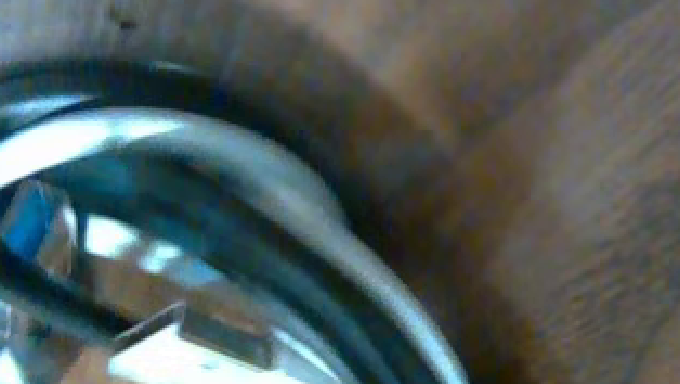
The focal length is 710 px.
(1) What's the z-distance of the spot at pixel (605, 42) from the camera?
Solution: 60 mm.
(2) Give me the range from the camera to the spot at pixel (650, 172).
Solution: Somewhere near 62 mm.
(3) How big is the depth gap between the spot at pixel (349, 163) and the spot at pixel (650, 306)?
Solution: About 21 mm.
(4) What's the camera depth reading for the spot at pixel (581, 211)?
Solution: Somewhere near 69 mm.
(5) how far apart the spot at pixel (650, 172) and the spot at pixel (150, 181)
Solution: Close to 69 mm.
